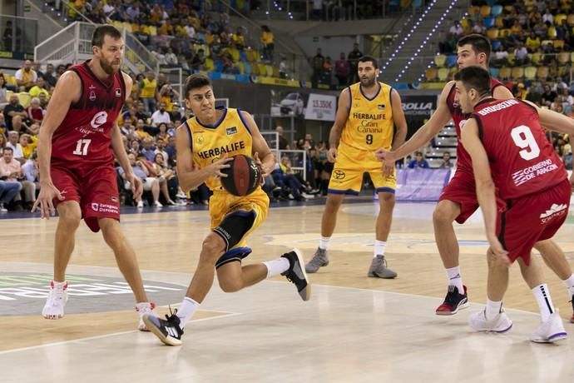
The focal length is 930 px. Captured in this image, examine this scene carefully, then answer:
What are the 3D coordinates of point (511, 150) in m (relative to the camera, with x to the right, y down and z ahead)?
(1.26, -0.23, 5.23)

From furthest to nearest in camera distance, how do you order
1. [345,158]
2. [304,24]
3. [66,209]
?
[304,24]
[345,158]
[66,209]

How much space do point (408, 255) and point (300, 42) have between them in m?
26.6

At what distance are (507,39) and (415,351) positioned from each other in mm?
27125

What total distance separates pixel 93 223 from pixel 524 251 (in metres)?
2.72

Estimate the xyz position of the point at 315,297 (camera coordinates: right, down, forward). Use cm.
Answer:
(22, 83, 725)

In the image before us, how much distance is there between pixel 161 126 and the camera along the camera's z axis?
2127 centimetres

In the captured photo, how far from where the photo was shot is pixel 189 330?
5.82 m

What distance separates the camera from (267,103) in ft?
97.7

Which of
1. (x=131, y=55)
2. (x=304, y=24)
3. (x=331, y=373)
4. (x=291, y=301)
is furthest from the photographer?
(x=304, y=24)

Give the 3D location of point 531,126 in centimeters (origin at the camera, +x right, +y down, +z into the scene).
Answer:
(140, -37, 533)

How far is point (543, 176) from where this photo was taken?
5.27 metres

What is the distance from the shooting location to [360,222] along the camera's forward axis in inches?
616

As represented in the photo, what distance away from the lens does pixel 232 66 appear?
28.7 m

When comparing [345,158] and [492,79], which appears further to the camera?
[345,158]

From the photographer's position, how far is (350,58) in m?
33.2

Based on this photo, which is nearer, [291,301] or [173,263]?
[291,301]

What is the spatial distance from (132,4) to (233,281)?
76.0 feet

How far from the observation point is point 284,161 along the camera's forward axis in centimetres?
2339

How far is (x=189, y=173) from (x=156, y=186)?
13535 millimetres

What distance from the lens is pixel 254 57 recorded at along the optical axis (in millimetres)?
29922

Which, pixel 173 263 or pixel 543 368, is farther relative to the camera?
pixel 173 263

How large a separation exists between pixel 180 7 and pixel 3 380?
26678 millimetres
